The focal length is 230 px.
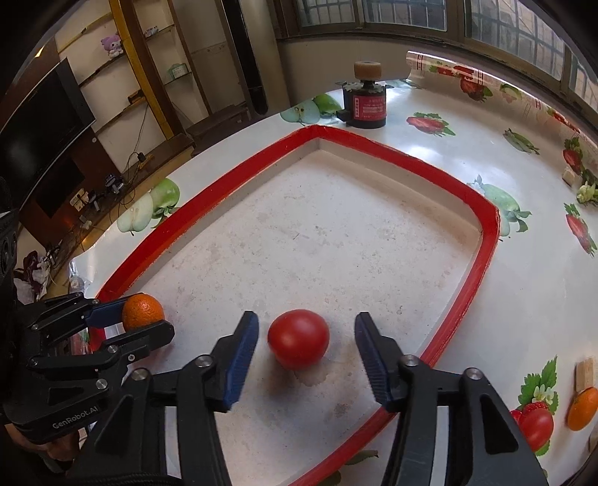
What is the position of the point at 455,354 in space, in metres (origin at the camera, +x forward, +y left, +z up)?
(0.109, -0.092, -0.059)

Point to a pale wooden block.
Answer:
(586, 371)

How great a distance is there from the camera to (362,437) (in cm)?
7.9

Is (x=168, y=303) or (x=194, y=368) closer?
(x=194, y=368)

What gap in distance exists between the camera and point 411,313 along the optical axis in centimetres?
12.9

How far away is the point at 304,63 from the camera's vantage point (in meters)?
1.333

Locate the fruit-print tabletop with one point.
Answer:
[530, 300]

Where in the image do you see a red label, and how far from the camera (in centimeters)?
(366, 106), 23.4 centimeters

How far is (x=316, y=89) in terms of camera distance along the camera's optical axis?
1498 millimetres

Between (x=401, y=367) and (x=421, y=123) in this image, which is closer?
(x=401, y=367)

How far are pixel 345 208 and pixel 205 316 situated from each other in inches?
5.37

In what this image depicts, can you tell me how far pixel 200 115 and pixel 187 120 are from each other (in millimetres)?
123

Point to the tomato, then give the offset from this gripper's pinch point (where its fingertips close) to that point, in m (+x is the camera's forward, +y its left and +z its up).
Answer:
(299,343), offset (-0.023, 0.004, -0.005)

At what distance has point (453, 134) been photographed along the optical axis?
0.778ft

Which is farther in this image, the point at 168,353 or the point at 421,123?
the point at 421,123

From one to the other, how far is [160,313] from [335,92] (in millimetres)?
365

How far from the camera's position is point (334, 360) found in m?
0.122

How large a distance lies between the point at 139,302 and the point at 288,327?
0.107m

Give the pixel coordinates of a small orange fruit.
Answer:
[583, 409]

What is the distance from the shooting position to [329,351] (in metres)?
0.125

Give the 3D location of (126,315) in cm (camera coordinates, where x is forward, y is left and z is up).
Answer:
(12.0, 12.4, -4.0)

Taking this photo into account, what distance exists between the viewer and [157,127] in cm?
138.5

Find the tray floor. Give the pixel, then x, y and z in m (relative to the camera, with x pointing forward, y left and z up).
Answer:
[337,239], at (0.167, -0.024, 0.014)
